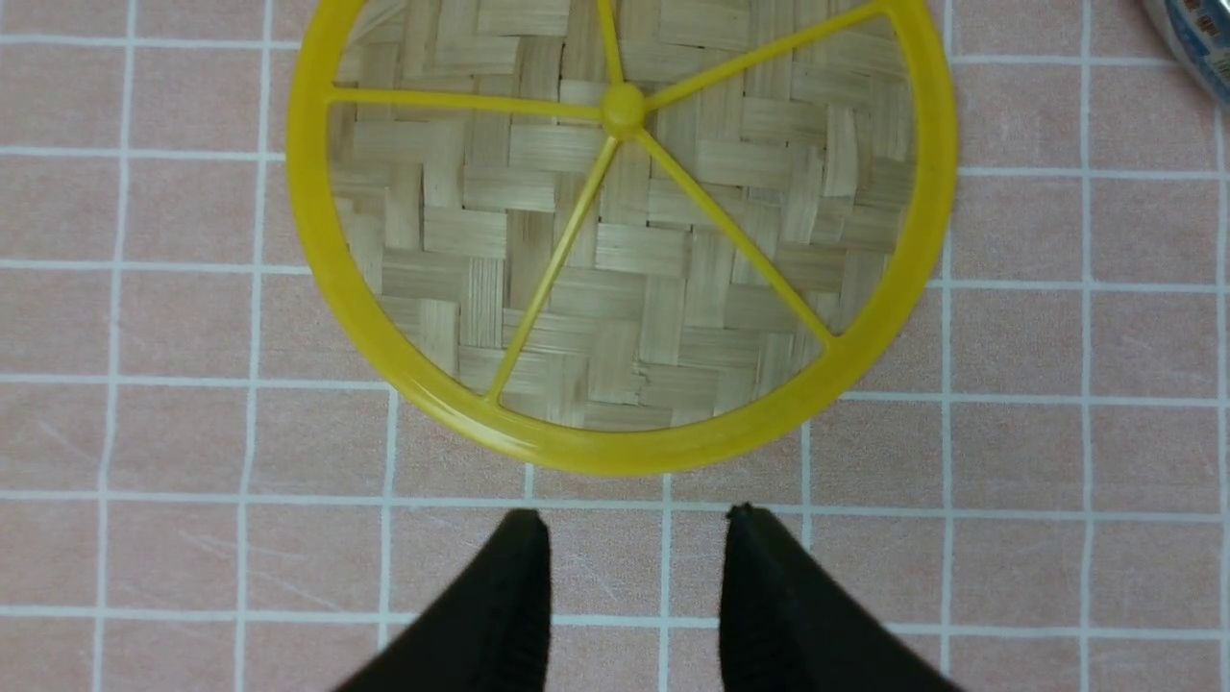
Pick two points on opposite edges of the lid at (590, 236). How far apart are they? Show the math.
Actual size: about 20.7 cm
Edges: (303, 236), (942, 236)
Apparent size = 942 - 303 = 639 px
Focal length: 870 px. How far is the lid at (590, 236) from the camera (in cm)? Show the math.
Distance from the camera = focal length * actual size / apparent size = 870 * 20.7 / 639 = 28.2 cm
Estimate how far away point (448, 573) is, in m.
0.292
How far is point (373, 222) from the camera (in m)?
0.278
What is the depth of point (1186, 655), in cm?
29.4
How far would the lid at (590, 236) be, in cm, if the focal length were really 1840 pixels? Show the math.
Distance from the camera = focal length * actual size / apparent size = 1840 * 20.7 / 639 = 59.6 cm
